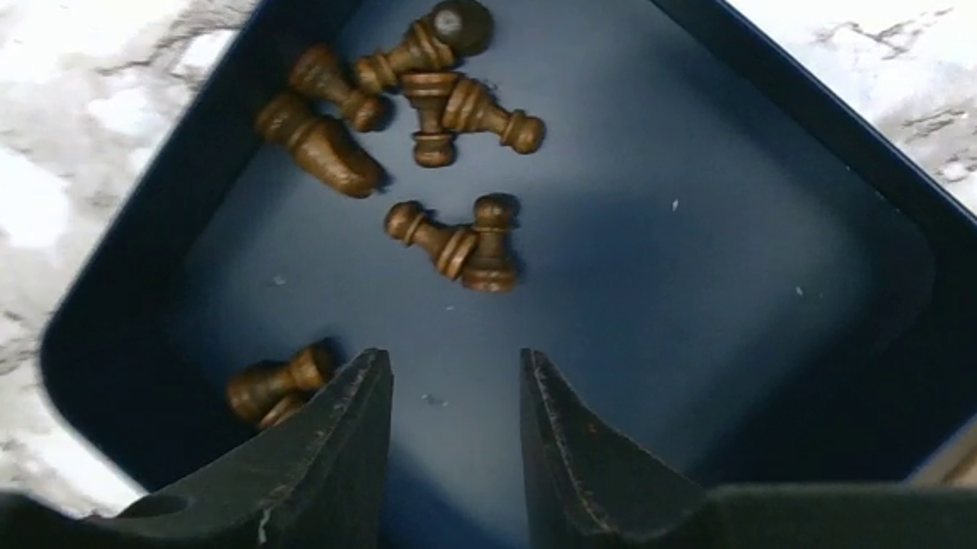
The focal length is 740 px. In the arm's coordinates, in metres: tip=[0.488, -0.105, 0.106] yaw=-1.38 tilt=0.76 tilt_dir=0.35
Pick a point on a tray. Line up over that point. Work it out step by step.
Tray: pixel (780, 310)
Where the gripper would land: (504, 300)
Error right in the picture ≈ 0.081 m
Error up in the picture ≈ -0.001 m
Picture right, in the arm's axes = (cos(yaw), sin(yaw)) = (cos(-1.38), sin(-1.38)) = (0.190, -0.982)
Picture up, in the arm's axes = (-sin(yaw), cos(yaw)) = (0.982, 0.190)
Move = error right · picture right + error up · picture up = 0.081 · (0.190, -0.982) + (-0.001) · (0.982, 0.190) = (0.014, -0.080) m
Goal = tip + move = (0.488, -0.105) + (0.014, -0.080) = (0.502, -0.185) m
Length of the move = √(0.014² + (-0.080)²) = 0.081 m
Already lined up (within 0.02 m)? 0.081 ≥ 0.02, so no
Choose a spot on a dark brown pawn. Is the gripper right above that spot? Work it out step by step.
Dark brown pawn: pixel (449, 242)
Where the gripper would land: (504, 300)
Error right in the picture ≈ -0.015 m
Error up in the picture ≈ 0.019 m
Picture right, in the arm's axes = (cos(yaw), sin(yaw)) = (cos(-1.38), sin(-1.38)) = (0.190, -0.982)
Picture up, in the arm's axes = (-sin(yaw), cos(yaw)) = (0.982, 0.190)
Move = error right · picture right + error up · picture up = -0.015 · (0.190, -0.982) + 0.019 · (0.982, 0.190) = (0.016, 0.018) m
Goal = tip + move = (0.488, -0.105) + (0.016, 0.018) = (0.504, -0.087) m
Length of the move = √(0.016² + 0.018²) = 0.024 m
Lined up (within 0.02 m)? 0.024 ≥ 0.02, so no
